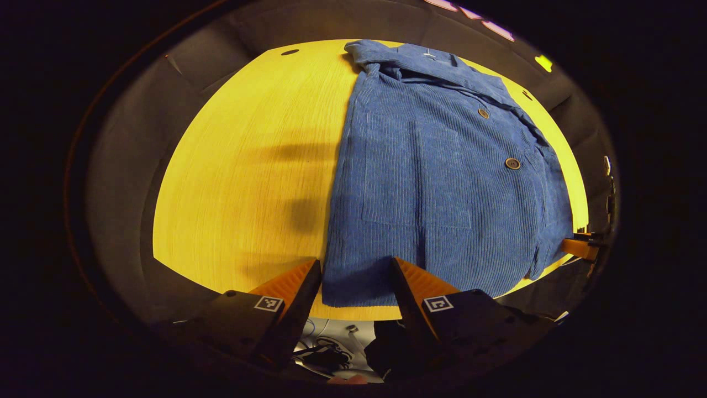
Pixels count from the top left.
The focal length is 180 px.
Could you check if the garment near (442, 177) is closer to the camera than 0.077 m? no
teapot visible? no
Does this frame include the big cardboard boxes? no
